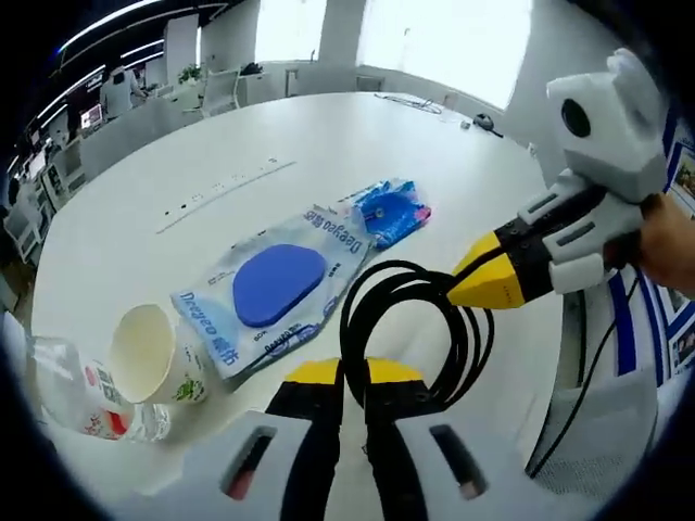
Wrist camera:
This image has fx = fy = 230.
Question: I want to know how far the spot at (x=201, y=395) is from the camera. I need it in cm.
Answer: The camera is 13.4 cm from the spot at (x=201, y=395).

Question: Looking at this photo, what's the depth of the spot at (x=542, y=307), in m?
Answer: I'd say 0.259 m.

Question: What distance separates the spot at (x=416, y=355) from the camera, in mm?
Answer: Maybe 203 mm.

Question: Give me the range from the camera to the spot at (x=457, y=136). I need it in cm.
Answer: Its depth is about 77.2 cm.

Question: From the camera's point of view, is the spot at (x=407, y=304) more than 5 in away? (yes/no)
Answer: yes

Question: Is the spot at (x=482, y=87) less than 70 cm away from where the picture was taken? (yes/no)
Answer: no

